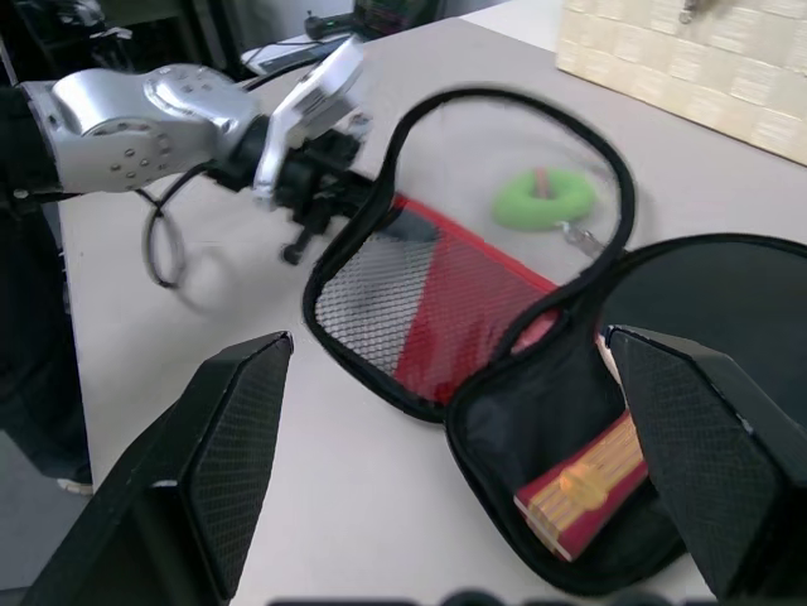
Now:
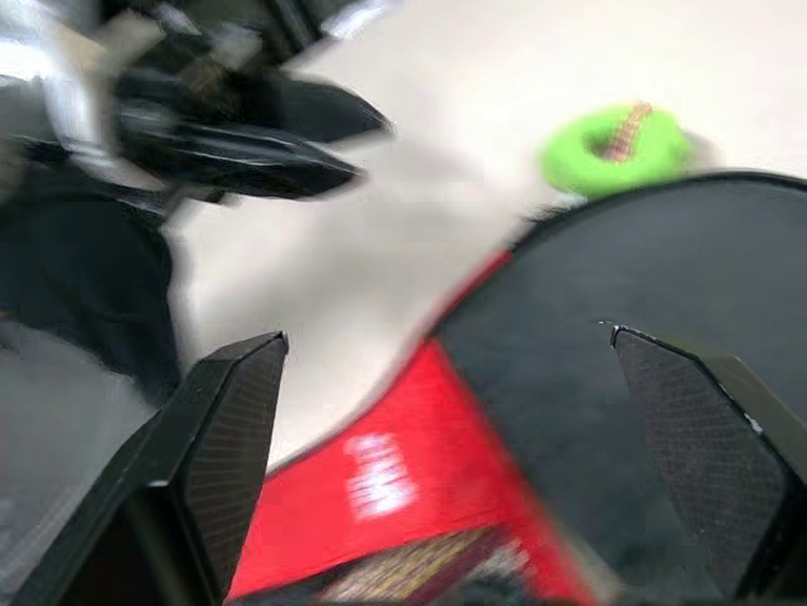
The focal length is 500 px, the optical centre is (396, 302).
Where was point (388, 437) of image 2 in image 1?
hidden
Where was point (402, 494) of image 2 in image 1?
hidden
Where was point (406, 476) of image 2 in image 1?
hidden
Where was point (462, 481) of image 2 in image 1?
hidden
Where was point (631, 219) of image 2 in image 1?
[411, 267]
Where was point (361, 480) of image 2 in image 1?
hidden
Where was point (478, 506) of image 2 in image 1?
hidden
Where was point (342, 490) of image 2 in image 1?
hidden
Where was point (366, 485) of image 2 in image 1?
hidden
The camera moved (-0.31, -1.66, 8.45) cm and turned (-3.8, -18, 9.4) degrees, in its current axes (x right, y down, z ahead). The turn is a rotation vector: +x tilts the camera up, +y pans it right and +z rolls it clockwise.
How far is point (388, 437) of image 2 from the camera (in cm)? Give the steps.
Same point in image 1: hidden, so can't triangulate
Depth by eye ≈ 22.4 cm
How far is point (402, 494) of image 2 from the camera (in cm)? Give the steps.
Same point in image 1: hidden, so can't triangulate
Depth by eye ≈ 20.5 cm
